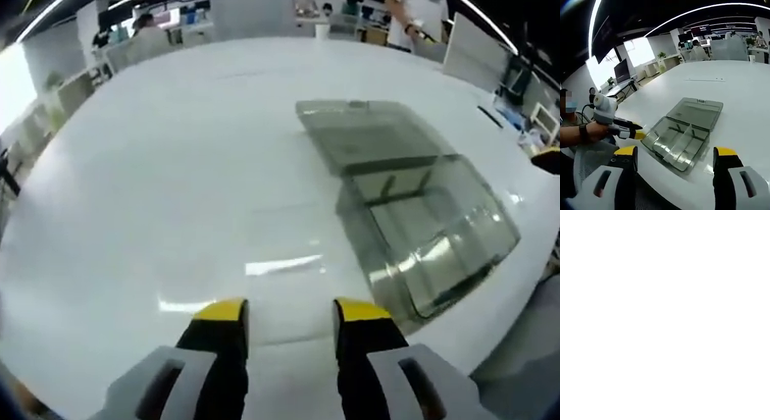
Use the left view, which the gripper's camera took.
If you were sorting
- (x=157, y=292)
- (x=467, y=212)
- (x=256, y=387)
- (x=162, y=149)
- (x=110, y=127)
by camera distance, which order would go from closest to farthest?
(x=256, y=387), (x=157, y=292), (x=467, y=212), (x=162, y=149), (x=110, y=127)

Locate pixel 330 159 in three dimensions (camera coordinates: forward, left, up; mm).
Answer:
(170, -41, 41)

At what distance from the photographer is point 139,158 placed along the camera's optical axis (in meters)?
0.236

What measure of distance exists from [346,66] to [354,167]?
485mm

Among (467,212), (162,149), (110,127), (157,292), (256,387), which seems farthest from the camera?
(110,127)

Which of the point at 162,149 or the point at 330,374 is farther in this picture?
the point at 162,149

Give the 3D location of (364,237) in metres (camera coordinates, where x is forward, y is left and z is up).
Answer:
(0.168, -0.069, -0.023)

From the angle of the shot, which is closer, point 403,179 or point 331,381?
point 331,381

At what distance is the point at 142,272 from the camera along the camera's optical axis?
149mm

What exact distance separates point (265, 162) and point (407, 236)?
0.517 feet

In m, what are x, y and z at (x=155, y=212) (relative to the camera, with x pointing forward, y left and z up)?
(0.186, 0.121, -0.003)

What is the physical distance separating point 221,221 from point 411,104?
1.363ft

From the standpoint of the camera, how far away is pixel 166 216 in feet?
0.600

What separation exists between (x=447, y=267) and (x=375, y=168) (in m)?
0.113

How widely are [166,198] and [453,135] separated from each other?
17.78 inches

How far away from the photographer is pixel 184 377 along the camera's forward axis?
1.83 inches

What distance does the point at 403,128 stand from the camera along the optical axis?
23.8 centimetres

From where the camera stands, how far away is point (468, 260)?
0.148m

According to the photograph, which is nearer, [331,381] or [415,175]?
[331,381]

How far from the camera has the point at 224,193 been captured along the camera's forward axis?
19.9cm

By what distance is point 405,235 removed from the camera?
169 mm

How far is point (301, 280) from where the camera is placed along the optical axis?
15.0 cm

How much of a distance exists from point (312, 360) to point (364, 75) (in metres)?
0.551
